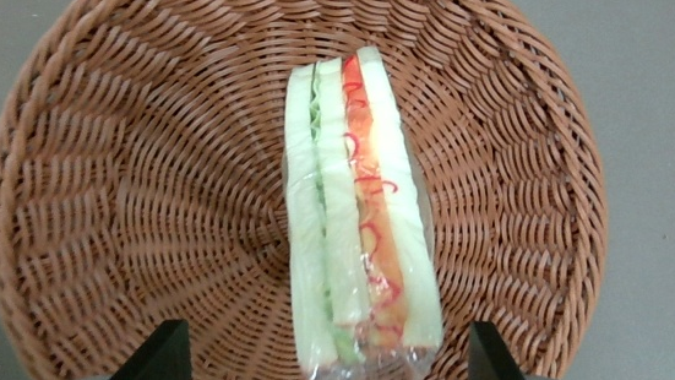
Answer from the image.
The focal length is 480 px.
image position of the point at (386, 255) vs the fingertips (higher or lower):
higher
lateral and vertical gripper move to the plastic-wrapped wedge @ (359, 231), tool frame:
right by 0.9 centimetres, then up by 3.2 centimetres
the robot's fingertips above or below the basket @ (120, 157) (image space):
below
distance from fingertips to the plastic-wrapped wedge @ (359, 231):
3.4 centimetres
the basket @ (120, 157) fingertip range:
16.7 centimetres
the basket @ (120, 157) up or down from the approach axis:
up
